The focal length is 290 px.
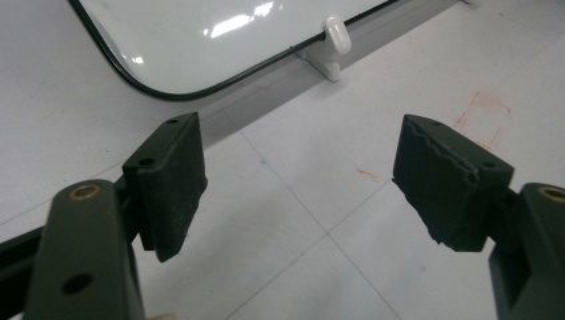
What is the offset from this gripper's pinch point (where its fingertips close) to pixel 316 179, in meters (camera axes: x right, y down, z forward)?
(0.013, 0.015, 0.047)

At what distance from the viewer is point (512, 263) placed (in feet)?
0.219

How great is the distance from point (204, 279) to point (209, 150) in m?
0.066

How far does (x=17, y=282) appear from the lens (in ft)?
0.203

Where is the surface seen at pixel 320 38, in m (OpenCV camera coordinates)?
(0.022, -0.070, 0.166)

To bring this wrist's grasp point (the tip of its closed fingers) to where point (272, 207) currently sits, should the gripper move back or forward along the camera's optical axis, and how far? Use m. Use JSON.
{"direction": "forward", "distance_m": 0.037}

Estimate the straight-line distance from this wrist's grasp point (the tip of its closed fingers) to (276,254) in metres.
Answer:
0.055

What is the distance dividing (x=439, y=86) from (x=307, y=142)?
10.9cm

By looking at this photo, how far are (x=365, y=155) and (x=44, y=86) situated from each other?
0.192 m

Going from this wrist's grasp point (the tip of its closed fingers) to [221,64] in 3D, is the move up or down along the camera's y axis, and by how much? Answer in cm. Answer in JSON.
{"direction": "up", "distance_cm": 4.2}

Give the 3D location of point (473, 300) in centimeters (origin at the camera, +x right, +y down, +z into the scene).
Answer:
(8.8, 6.5, 13.2)

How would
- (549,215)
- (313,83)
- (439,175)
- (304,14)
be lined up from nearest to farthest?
(549,215), (439,175), (304,14), (313,83)

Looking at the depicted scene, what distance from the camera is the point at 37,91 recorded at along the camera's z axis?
0.167 meters

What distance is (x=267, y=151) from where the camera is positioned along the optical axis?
0.527ft

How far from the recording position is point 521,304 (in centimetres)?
5.8

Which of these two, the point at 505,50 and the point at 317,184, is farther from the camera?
the point at 505,50

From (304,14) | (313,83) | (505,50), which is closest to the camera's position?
(304,14)

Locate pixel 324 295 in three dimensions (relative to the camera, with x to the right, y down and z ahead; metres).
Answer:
(0.018, 0.059, 0.126)

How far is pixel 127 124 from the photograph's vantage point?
0.528 ft

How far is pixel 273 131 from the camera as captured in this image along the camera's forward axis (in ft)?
0.551

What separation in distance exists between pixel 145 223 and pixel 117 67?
76mm

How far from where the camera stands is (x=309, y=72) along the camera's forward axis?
7.66 inches

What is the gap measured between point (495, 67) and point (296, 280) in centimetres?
21.7

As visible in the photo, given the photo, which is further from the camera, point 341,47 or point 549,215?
point 341,47

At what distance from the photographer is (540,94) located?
0.682 ft

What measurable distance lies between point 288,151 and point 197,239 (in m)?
0.066

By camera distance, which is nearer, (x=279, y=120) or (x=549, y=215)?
(x=549, y=215)
